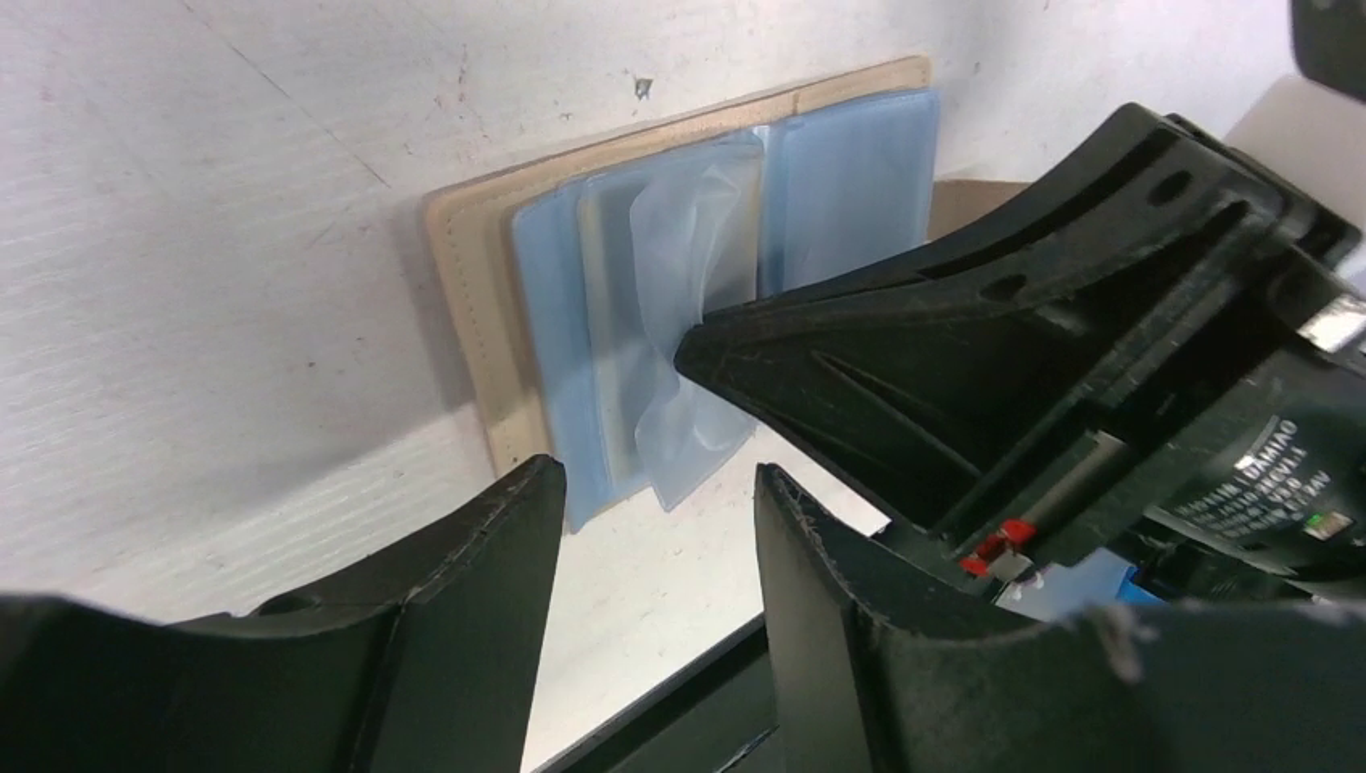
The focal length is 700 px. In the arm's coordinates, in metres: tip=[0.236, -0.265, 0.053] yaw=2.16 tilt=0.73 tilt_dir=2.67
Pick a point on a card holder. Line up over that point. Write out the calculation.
Card holder: pixel (459, 274)
Spot straight below the gripper: (557, 392)
Gap right in the image ≈ -0.019 m
Gap up in the image ≈ 0.036 m
Image right, in the arm's axes = (cos(yaw), sin(yaw)) = (cos(2.16), sin(2.16)) = (-0.556, 0.831)
Image up, in the arm's axes = (-sin(yaw), cos(yaw)) = (-0.831, -0.556)
Move = gap right × image right + gap up × image up = -0.019 × (-0.556, 0.831) + 0.036 × (-0.831, -0.556) = (-0.019, -0.036) m
Goal = tip + move = (0.236, -0.265) + (-0.019, -0.036) = (0.217, -0.301) m
Distance to move = √((-0.019)² + (-0.036)²) = 0.041 m
Already lined up (within 0.02 m)? 0.041 ≥ 0.02, so no
